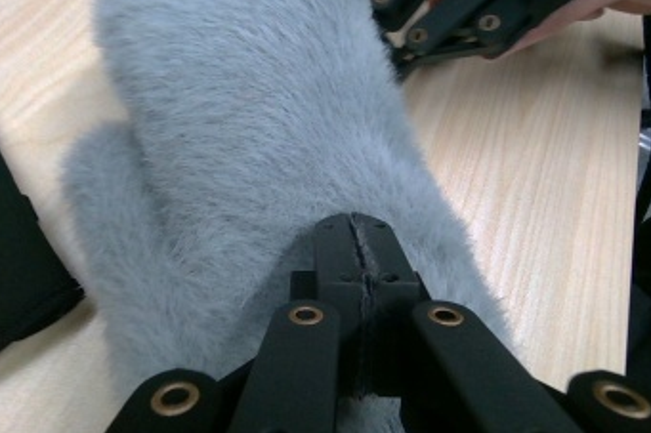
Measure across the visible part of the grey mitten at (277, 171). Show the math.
Actual size ≈ 11.7 cm
Opposite edges: (72, 201), (419, 151)
Size in pixels = √((419 - 72)² + (201 - 151)²) = 351 px
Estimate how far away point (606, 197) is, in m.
0.203
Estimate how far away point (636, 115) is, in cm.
23.2
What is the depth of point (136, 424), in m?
0.052
